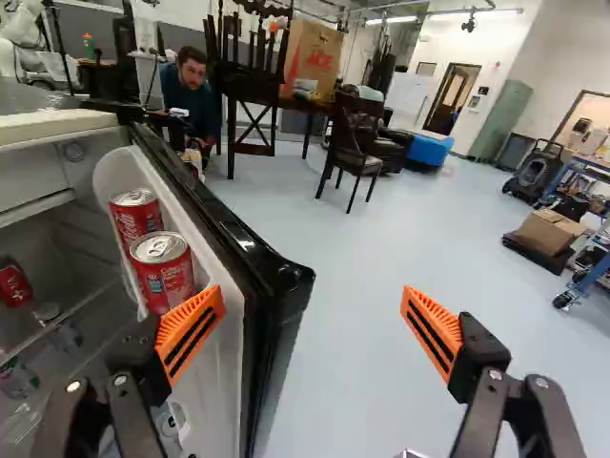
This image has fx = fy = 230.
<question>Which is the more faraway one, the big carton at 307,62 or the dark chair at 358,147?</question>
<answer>The big carton.</answer>
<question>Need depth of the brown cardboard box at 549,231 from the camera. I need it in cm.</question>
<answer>208.6 centimeters.</answer>
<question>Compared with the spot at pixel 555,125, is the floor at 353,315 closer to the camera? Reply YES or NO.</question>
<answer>YES.</answer>
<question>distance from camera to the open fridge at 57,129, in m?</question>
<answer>0.307 meters.</answer>
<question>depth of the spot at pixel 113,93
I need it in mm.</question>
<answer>2180 millimeters.</answer>
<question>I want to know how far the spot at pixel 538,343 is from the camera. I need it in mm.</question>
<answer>1243 millimeters.</answer>
